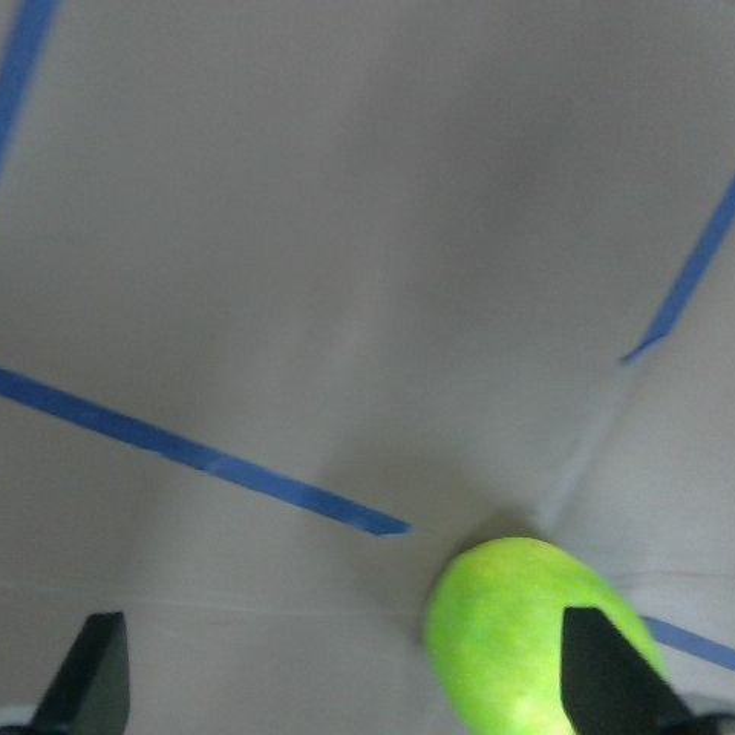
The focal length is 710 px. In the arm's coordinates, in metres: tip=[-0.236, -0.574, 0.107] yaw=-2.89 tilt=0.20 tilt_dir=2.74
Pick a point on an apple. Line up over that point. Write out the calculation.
Apple: at (499, 601)
Where the gripper would land: (273, 458)
Gap right in the picture ≈ 0.077 m
Gap up in the picture ≈ -0.048 m
Picture right, in the arm's axes = (cos(yaw), sin(yaw)) = (cos(-2.89), sin(-2.89)) = (-0.969, -0.249)
Picture up, in the arm's axes = (-sin(yaw), cos(yaw)) = (0.249, -0.969)
Move = gap right × picture right + gap up × picture up = 0.077 × (-0.969, -0.249) + (-0.048) × (0.249, -0.969) = (-0.087, 0.027) m
Target = tip + move = (-0.236, -0.574) + (-0.087, 0.027) = (-0.323, -0.547) m
Length of the move = √((-0.087)² + 0.027²) = 0.091 m
Lined up already (within 0.02 m)? 0.091 ≥ 0.02, so no
